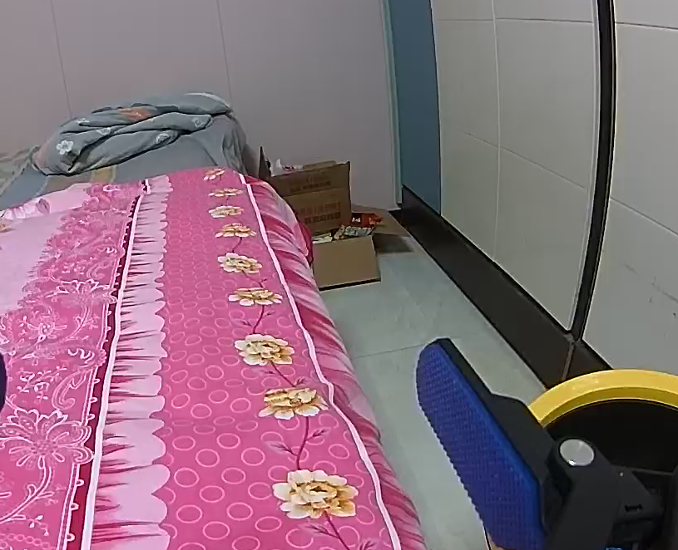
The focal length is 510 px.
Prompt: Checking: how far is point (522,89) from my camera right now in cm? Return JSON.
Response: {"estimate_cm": 107.2}

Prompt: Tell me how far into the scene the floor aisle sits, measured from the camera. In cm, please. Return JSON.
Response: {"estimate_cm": 153.7}

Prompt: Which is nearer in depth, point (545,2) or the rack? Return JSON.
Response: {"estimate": null}

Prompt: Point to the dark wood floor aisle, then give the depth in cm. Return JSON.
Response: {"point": null, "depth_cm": null}

